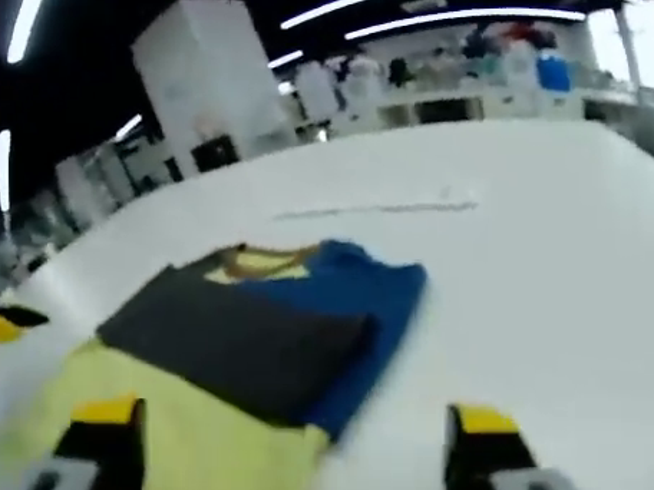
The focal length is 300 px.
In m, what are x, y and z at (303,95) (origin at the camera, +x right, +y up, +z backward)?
(-0.166, 1.249, -2.277)

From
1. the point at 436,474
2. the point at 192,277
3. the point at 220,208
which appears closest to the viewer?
the point at 436,474

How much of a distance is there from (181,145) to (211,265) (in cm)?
306.5

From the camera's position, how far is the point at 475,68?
4.567 meters

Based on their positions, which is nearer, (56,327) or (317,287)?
(317,287)

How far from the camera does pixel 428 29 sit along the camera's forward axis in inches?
195.09

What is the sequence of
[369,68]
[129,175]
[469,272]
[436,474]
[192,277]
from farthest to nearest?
[129,175]
[369,68]
[192,277]
[469,272]
[436,474]

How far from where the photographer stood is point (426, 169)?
47.6 cm

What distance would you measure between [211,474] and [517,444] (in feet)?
0.491

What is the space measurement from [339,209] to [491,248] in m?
0.224

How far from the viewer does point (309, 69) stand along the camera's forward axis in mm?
2156

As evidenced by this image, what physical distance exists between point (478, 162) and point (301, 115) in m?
2.374

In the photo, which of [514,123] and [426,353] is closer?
[426,353]

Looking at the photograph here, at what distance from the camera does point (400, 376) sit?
164 millimetres

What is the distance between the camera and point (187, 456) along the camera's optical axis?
0.132m

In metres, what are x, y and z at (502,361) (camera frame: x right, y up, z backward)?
(0.107, -0.066, -0.147)

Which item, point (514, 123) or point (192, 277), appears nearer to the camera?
point (192, 277)

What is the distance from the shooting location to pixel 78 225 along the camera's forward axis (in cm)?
424.3

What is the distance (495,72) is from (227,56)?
487.4cm

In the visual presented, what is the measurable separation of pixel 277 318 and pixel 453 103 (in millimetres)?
3224

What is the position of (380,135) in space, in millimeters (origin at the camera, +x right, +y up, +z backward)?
(171, 338, -877)

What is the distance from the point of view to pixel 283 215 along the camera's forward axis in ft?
1.523

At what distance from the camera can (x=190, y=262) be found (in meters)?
0.402
